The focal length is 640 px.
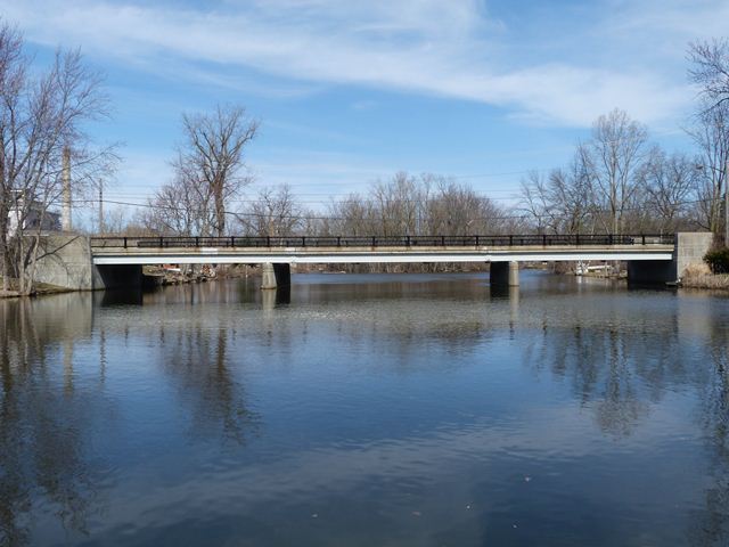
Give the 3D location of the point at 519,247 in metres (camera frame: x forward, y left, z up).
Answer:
(46.94, -11.48, 1.89)

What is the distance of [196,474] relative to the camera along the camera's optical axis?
7.46 meters

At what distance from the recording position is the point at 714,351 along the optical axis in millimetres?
15672

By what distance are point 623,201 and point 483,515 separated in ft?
232

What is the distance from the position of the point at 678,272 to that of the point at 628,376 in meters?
38.3

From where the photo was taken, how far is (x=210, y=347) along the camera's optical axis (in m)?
17.5

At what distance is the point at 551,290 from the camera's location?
45.8 metres

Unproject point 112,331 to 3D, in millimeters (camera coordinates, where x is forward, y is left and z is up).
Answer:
(21594, 8570, -1954)

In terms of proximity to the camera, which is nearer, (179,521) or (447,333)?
(179,521)

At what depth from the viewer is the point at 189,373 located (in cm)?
1362

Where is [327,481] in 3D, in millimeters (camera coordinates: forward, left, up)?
(7258, 423, -2373)

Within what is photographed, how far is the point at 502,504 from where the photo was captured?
6566mm

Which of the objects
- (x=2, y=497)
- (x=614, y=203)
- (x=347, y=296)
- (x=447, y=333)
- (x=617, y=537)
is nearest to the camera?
(x=617, y=537)

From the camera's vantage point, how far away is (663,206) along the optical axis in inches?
2953

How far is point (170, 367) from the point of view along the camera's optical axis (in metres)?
14.4

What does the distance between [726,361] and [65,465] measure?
1344 cm

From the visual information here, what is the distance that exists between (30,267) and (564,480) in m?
42.2

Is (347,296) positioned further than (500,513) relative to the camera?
Yes

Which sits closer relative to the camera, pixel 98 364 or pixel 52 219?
pixel 98 364

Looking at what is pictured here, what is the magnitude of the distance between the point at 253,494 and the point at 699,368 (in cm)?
1066

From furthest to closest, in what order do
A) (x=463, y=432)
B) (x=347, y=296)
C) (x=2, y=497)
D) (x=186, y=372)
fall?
(x=347, y=296), (x=186, y=372), (x=463, y=432), (x=2, y=497)

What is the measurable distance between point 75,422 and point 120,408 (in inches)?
35.2

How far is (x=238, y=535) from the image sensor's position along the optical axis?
19.6 feet
